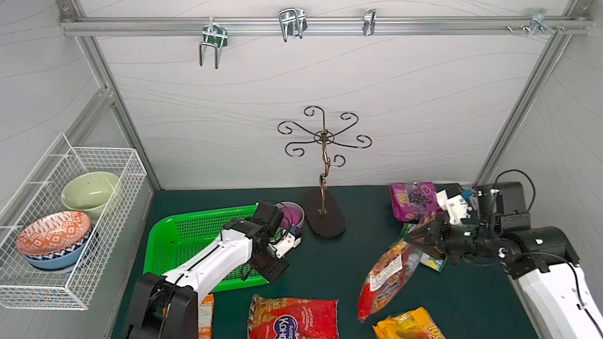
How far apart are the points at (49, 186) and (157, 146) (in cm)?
45.8
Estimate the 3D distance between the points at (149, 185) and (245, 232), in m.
0.74
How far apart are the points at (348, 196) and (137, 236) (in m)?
0.73
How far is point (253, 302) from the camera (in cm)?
92.7
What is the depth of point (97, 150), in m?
0.78
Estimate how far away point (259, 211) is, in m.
0.75
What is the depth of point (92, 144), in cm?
89.5
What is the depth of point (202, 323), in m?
0.89
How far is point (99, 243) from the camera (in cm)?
64.2
